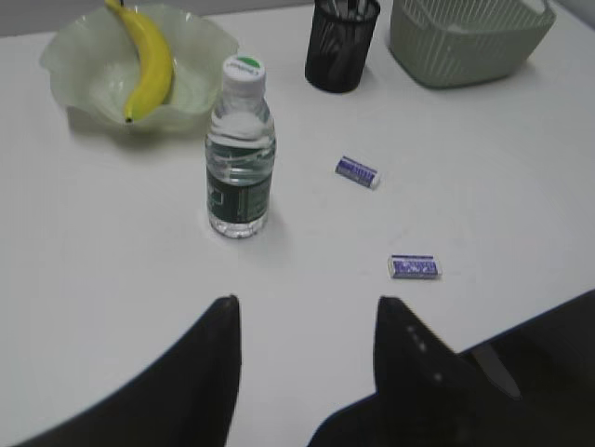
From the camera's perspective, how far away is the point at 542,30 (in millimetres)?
629

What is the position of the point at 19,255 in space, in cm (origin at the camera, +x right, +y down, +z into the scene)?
(-24.0, 4.3, 39.9)

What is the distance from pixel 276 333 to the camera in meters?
0.386

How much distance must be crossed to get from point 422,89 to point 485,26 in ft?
0.620

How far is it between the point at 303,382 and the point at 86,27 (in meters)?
0.466

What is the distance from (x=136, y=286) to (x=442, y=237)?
0.997ft

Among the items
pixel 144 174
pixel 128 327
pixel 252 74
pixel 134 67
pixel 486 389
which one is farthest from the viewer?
pixel 134 67

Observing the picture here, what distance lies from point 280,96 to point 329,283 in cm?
27.7

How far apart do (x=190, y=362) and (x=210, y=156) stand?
30.0 cm

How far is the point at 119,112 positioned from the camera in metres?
0.533

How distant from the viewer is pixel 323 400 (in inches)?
14.05

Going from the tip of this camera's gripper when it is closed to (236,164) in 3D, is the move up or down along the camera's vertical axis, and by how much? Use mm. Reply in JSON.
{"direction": "up", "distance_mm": 65}

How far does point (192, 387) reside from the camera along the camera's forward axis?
3.02 inches

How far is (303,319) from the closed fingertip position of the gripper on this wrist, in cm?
28.6

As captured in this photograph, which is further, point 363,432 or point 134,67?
point 134,67

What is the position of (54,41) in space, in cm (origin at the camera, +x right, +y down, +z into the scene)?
(-27.0, -18.2, 51.3)

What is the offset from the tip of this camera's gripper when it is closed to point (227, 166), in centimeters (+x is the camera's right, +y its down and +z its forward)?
(-5.9, -6.3, 24.8)

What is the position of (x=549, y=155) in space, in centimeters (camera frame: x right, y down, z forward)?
(32.4, -6.5, 59.3)

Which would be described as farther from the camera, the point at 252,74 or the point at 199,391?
the point at 252,74

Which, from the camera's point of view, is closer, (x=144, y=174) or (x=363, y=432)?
(x=363, y=432)

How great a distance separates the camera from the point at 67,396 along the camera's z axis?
33.4 centimetres

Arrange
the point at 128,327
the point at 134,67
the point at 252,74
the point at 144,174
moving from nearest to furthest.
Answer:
1. the point at 252,74
2. the point at 128,327
3. the point at 144,174
4. the point at 134,67

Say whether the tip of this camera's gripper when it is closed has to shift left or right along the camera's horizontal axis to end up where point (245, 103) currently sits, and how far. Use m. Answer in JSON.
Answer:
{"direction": "left", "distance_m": 0.041}

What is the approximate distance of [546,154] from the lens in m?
0.593

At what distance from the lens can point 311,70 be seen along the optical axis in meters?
0.608

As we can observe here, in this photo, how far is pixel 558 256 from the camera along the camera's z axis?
1.590 ft

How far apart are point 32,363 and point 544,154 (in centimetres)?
60.1
